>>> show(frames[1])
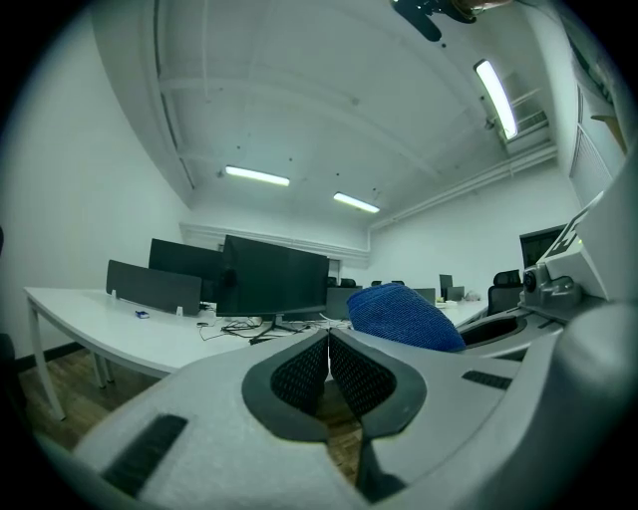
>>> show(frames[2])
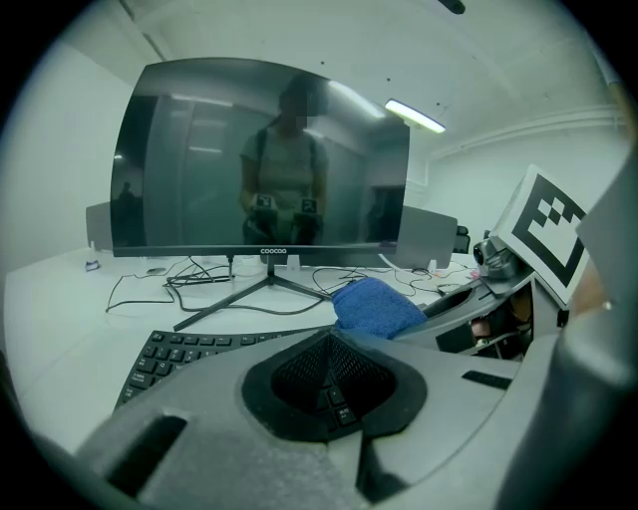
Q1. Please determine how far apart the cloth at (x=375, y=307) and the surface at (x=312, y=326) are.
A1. 13 cm.

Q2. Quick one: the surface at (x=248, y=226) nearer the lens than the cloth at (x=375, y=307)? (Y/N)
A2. N.

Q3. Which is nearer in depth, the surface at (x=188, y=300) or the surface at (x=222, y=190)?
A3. The surface at (x=222, y=190).

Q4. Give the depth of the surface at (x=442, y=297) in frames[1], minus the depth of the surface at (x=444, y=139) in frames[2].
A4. -48 cm.

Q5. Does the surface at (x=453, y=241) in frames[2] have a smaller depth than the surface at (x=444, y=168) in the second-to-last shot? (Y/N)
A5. Y.

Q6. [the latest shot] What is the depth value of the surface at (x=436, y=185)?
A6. 285 cm.

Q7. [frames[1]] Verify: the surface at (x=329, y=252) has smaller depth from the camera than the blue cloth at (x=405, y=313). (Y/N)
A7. N.

